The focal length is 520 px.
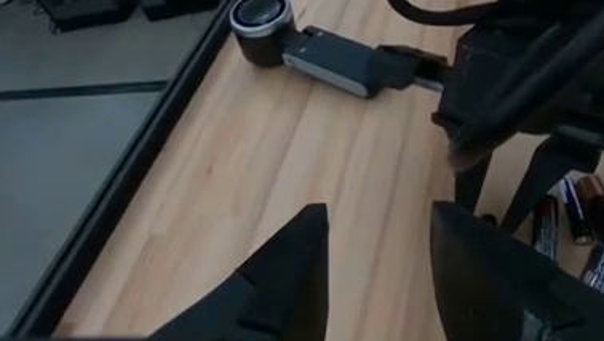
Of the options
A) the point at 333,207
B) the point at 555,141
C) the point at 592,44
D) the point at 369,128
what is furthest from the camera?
the point at 369,128

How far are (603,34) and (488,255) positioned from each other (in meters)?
0.113

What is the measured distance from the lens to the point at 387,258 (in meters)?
0.325

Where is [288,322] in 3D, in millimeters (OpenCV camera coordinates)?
(-2, 18, 63)

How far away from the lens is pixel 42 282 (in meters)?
0.390

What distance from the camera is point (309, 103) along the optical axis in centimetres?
44.9

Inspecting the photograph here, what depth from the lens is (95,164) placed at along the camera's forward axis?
1932 millimetres

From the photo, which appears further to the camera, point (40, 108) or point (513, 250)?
point (40, 108)

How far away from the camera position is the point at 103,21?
107.88 inches

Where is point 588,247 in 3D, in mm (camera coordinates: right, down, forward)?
(160, 43, 284)

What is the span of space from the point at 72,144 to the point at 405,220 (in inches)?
78.06

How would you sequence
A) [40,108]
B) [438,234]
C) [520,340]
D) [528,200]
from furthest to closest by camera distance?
[40,108]
[528,200]
[438,234]
[520,340]

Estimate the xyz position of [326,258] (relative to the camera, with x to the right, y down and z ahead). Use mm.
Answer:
(4, 15, 91)

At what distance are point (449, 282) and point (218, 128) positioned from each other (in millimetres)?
395

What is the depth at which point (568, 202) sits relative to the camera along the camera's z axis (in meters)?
0.300

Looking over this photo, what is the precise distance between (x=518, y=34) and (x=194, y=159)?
0.303 m

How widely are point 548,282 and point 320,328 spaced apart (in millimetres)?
38

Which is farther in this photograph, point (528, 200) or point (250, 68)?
point (250, 68)

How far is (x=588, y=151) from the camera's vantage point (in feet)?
0.813

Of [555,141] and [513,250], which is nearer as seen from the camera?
[513,250]

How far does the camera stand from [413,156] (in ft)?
1.215

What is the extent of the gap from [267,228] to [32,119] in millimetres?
2273

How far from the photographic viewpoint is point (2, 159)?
7.139 ft
